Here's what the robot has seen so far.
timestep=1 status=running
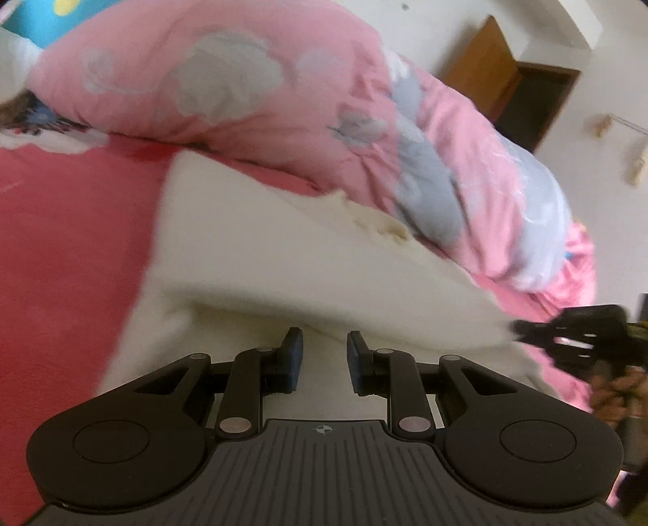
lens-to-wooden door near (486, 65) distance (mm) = 1663
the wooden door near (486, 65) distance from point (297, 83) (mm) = 2287
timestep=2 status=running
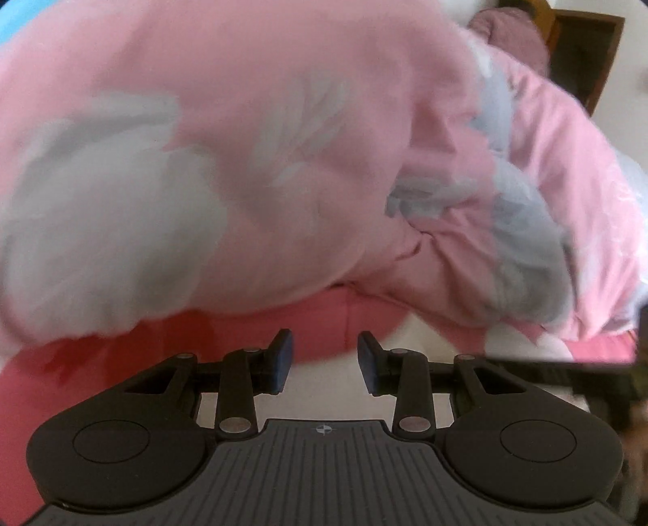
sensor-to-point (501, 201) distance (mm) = 203
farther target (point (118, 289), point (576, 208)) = point (576, 208)
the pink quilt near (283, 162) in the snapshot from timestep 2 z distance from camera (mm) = 102
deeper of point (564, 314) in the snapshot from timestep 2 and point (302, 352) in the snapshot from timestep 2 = point (564, 314) in the snapshot from timestep 2
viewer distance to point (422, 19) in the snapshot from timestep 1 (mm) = 1653
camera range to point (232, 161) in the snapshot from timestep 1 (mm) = 325
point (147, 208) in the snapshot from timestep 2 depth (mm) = 87
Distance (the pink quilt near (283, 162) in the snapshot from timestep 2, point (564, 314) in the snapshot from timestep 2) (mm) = 340
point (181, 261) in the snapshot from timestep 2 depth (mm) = 101
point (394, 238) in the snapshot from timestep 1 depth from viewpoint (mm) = 378
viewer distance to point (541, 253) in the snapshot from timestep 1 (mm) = 501
